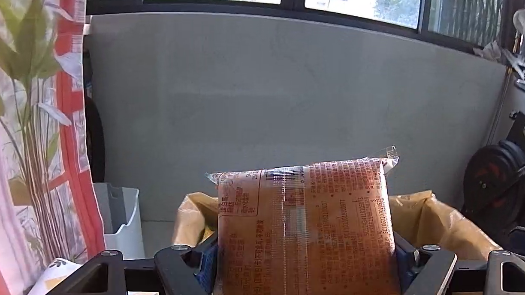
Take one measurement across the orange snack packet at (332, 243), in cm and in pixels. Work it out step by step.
True size ≈ 6.7 cm
Edge pixels: (219, 247), (394, 241)
Size in the image = √((394 − 219)² + (247 − 241)²) = 175 px
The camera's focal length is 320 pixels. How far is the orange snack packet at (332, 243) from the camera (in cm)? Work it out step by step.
Depth = focal length × true size / size in the image = 320 × 6.7 / 175 = 12.3 cm
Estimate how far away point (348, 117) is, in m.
1.521
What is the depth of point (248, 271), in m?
0.113
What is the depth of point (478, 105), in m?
1.697
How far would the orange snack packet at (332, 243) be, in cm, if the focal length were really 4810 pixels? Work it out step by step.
Depth = focal length × true size / size in the image = 4810 × 6.7 / 175 = 184.2 cm
